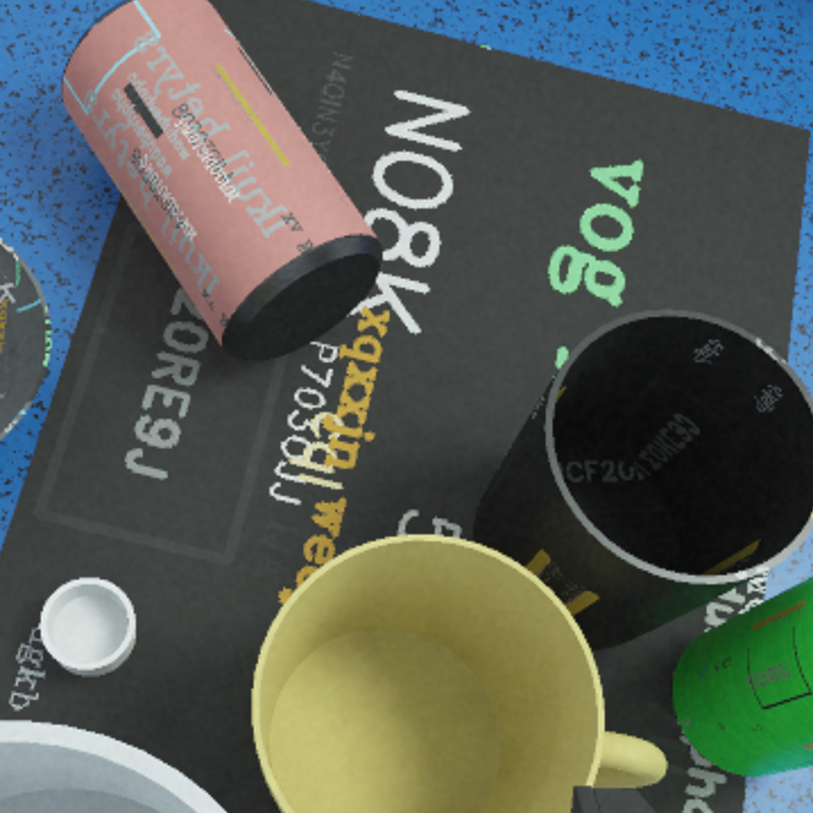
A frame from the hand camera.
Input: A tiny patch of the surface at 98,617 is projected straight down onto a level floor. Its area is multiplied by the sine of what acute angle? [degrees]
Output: ~90°
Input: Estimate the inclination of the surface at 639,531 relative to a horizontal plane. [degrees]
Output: ~0°
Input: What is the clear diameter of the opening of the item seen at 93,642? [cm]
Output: ~2.7 cm
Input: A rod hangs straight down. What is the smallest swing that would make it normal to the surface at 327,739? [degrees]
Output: ~0°
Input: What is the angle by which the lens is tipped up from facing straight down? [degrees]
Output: ~25°
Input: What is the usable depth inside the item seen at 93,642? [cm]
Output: ~1.3 cm
